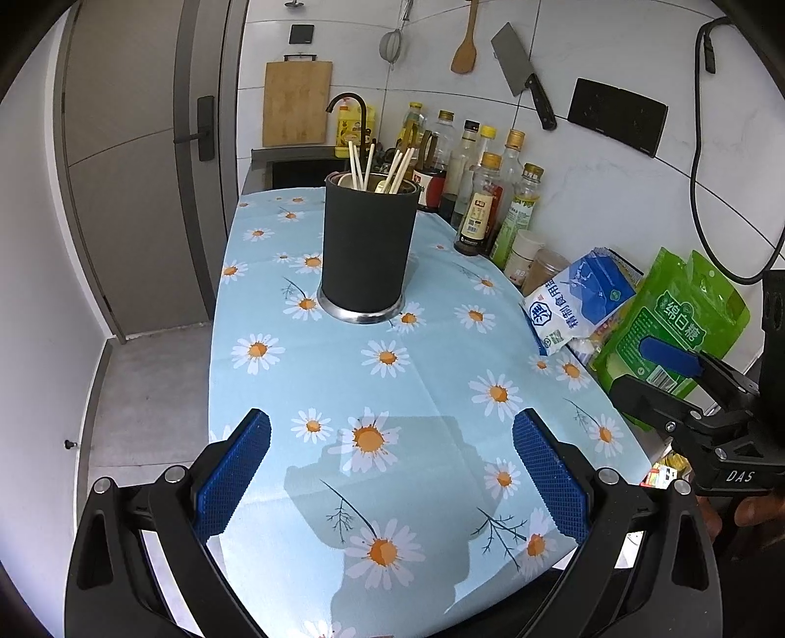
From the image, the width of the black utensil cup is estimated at 10.0cm.
